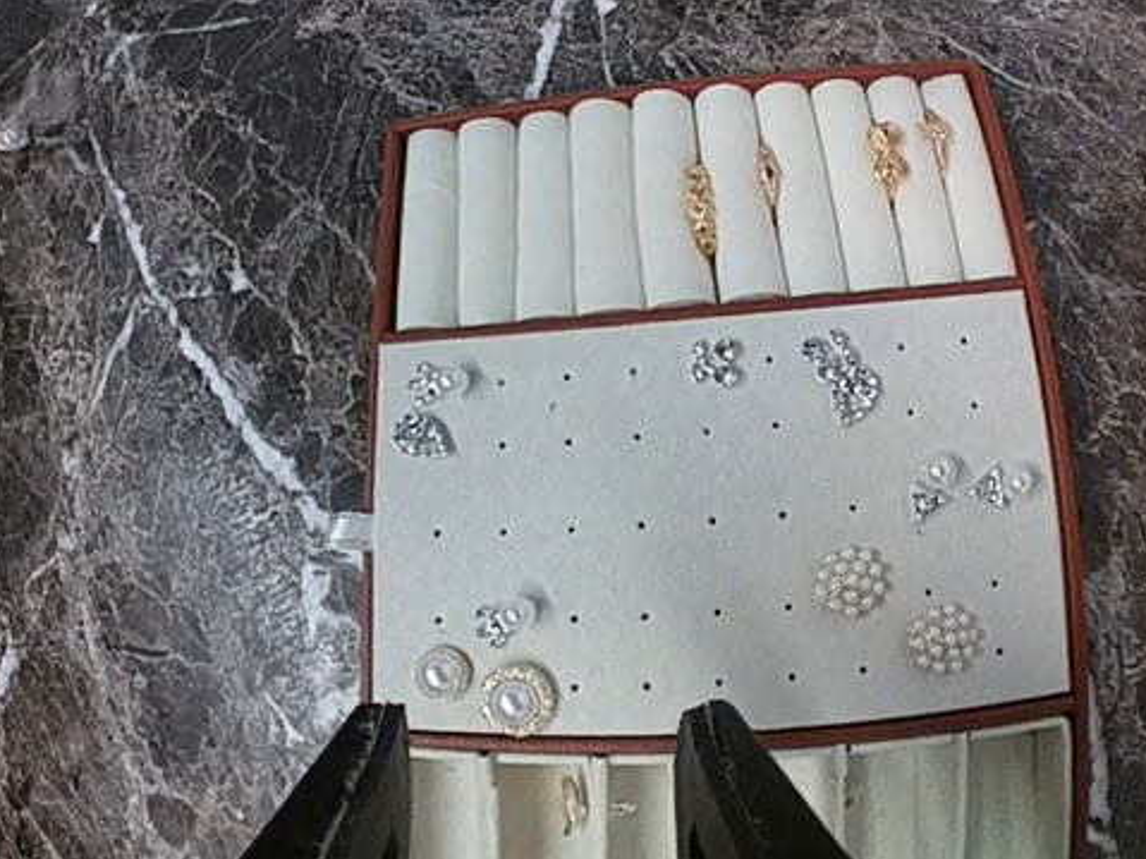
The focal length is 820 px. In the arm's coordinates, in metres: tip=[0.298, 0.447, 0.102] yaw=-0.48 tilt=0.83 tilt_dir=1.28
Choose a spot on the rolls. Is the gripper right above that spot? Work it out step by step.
Rolls: at (515, 216)
Spot straight below the gripper: (611, 698)
Error right in the image ≈ -0.020 m
Error up in the image ≈ 0.110 m
Image right, in the arm's axes = (cos(yaw), sin(yaw)) = (cos(-0.48), sin(-0.48)) = (0.887, -0.462)
Image up, in the arm's axes = (-sin(yaw), cos(yaw)) = (0.462, 0.887)
Move = error right × image right + error up × image up = -0.020 × (0.887, -0.462) + 0.110 × (0.462, 0.887) = (0.033, 0.107) m
Target = tip + move = (0.298, 0.447) + (0.033, 0.107) = (0.331, 0.554) m
Length of the move = √(0.033² + 0.107²) = 0.112 m
Lined up (within 0.02 m)? 0.112 ≥ 0.02, so no
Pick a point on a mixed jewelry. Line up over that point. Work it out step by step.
Mixed jewelry: at (848, 585)
Spot straight below the gripper: (611, 698)
Error right in the image ≈ 0.047 m
Error up in the image ≈ 0.020 m
Image right, in the arm's axes = (cos(yaw), sin(yaw)) = (cos(-0.48), sin(-0.48)) = (0.887, -0.462)
Image up, in the arm's axes = (-sin(yaw), cos(yaw)) = (0.462, 0.887)
Move = error right × image right + error up × image up = 0.047 × (0.887, -0.462) + 0.020 × (0.462, 0.887) = (0.051, -0.004) m
Target = tip + move = (0.298, 0.447) + (0.051, -0.004) = (0.349, 0.443) m
Length of the move = √(0.051² + (-0.004)²) = 0.051 m
Lined up before the move (within 0.02 m)? 0.051 ≥ 0.02, so no
